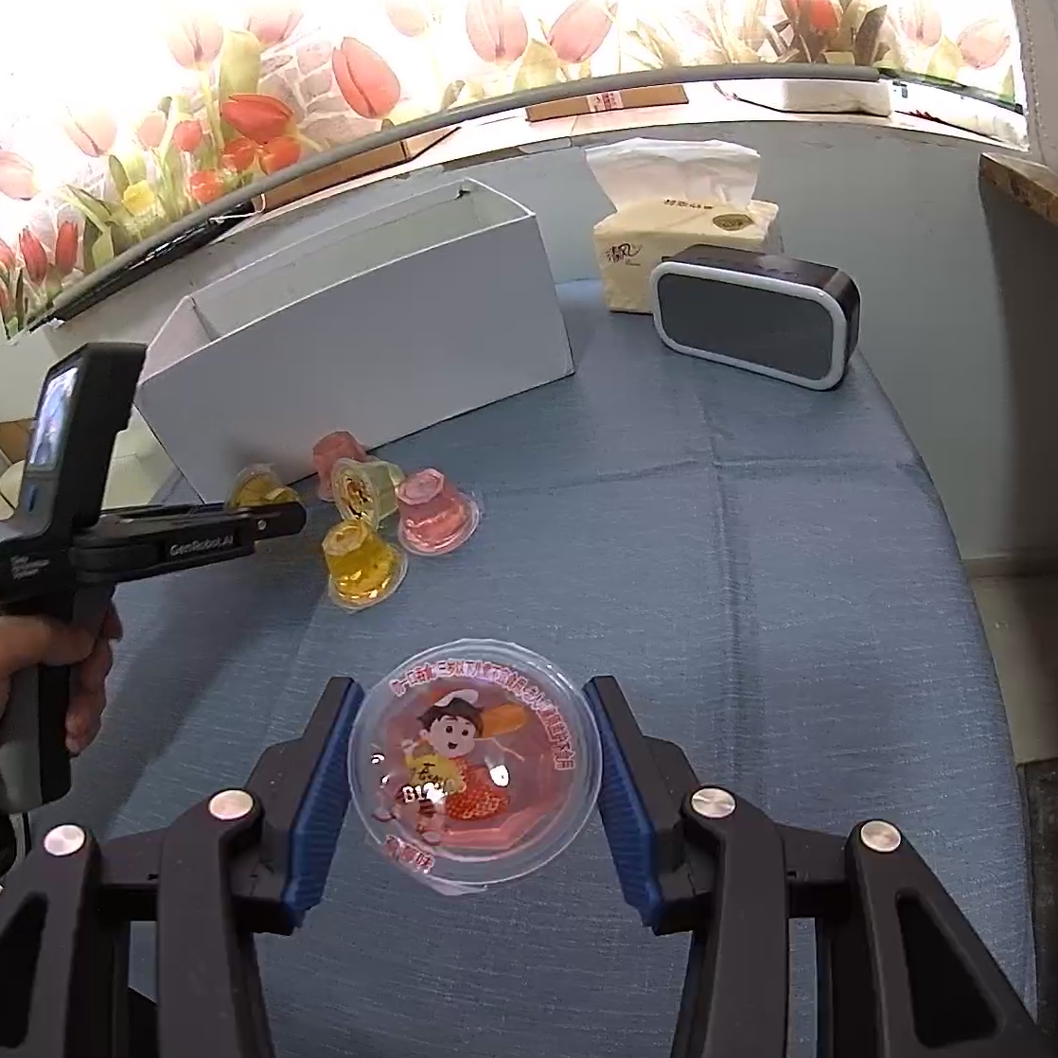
**Which horizontal direction in the frame leads the white box @ (416, 314) to the tissue box @ (631, 241)?**
right

**For a robot that picked up the tissue box @ (631, 241), which way would it carry it to reach the red cup @ (437, 515), left or right in the frame?**
left

**Is the tissue box @ (631, 241) on the right-hand or left-hand side of the yellow cup @ (363, 566) in this picture?**
right

**Is the red cup @ (437, 515) too wide for a 70 mm grip? True or false?**
false

**Is the width of the yellow cup @ (363, 566) greater than 20 mm? True or false?**
true

**Does the red cup @ (437, 515) need to move down or up in the image so that it reaches the tissue box @ (631, 241)?**
up

**To land on the red cup @ (437, 515), should the white box @ (416, 314) move up or down on screen?**
down

**To get the yellow cup @ (363, 566) to the tissue box @ (631, 241), which way does it have to go in the frame: down or up?**
up

